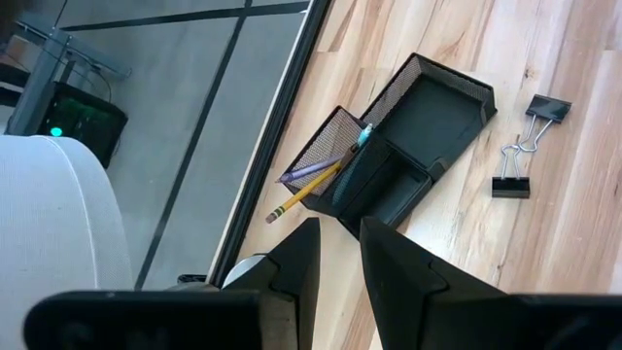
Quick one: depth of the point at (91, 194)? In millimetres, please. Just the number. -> 158
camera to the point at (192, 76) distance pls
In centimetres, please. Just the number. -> 218
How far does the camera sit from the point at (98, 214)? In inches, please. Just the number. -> 6
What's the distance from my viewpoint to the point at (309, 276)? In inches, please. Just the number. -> 3
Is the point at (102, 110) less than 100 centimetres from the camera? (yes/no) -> no
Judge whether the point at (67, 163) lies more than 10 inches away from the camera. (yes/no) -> no
